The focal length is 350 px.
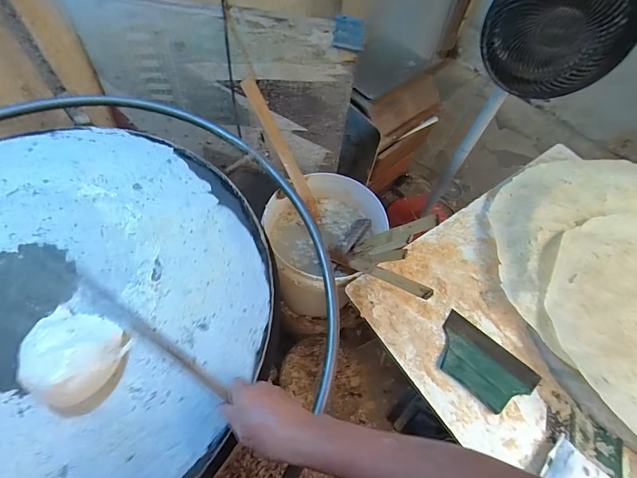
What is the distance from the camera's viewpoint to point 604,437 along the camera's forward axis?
62.3 cm

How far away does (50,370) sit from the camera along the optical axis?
41.0 centimetres

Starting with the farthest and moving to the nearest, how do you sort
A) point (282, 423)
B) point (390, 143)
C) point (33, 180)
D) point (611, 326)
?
point (390, 143), point (611, 326), point (33, 180), point (282, 423)

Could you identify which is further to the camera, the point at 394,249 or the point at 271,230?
the point at 271,230

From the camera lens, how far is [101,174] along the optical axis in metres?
0.59

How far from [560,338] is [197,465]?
0.66 m

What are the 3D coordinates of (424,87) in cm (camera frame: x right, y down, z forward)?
(38.2, -54.7, 128.1)

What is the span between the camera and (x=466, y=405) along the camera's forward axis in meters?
0.64

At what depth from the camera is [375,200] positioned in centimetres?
84.5

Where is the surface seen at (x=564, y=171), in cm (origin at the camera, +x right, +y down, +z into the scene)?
(62.5, -17.1, 90.1)

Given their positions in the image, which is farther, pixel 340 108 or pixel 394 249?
pixel 340 108

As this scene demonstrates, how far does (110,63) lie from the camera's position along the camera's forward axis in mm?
805

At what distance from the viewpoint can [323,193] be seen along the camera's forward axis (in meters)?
0.96

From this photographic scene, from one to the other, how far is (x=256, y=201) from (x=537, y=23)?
80.0cm

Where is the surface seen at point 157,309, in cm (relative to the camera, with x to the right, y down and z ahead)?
(-22.7, 10.0, 49.8)

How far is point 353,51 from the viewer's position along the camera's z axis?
0.74 m

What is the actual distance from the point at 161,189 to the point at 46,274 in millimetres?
203

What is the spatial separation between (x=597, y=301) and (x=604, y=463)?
0.31 metres

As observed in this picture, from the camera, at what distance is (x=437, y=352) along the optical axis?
0.69 m

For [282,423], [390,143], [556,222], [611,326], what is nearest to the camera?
[282,423]

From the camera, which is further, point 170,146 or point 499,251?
point 499,251

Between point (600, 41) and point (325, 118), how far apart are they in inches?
23.25

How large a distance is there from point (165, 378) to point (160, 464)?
0.316 feet
